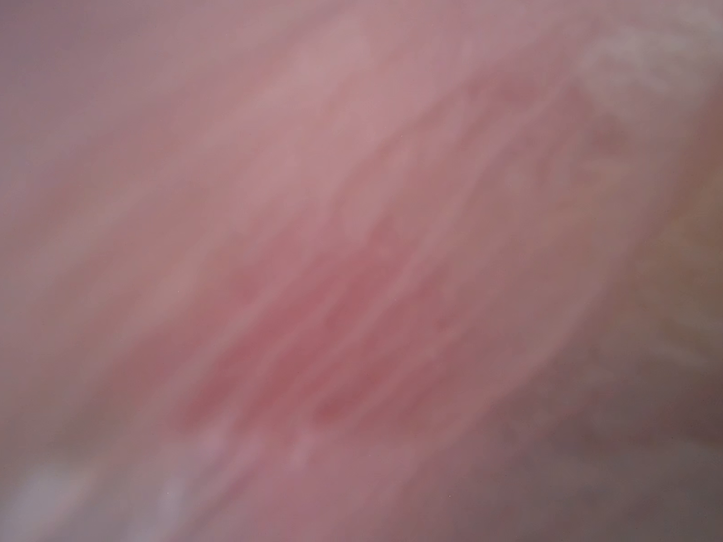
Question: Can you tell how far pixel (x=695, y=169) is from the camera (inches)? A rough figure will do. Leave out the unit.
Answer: 5

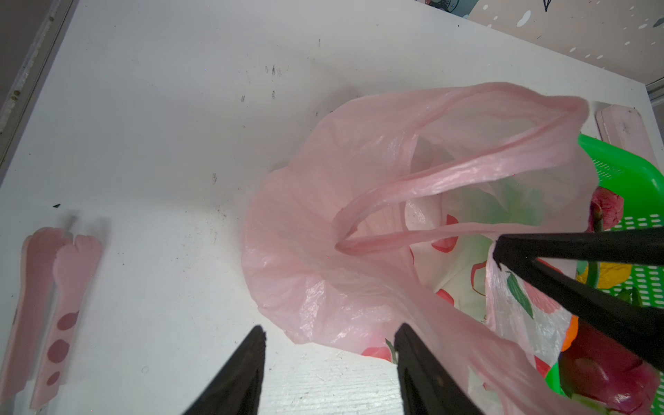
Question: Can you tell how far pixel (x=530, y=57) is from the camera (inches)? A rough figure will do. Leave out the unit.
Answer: 19

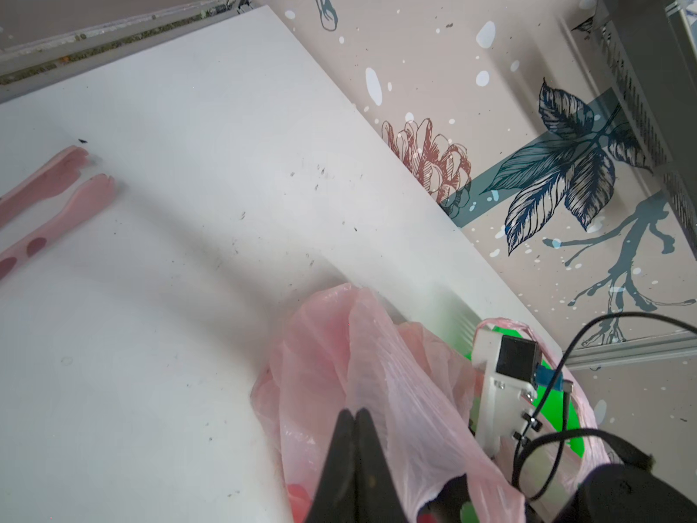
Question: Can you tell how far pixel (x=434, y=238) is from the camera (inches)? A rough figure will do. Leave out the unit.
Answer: 24

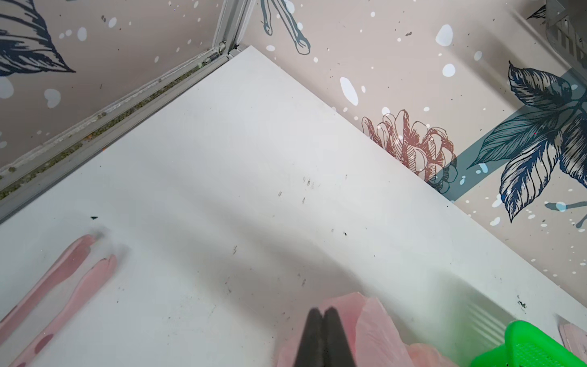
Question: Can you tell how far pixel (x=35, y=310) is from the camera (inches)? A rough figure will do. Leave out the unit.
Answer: 10

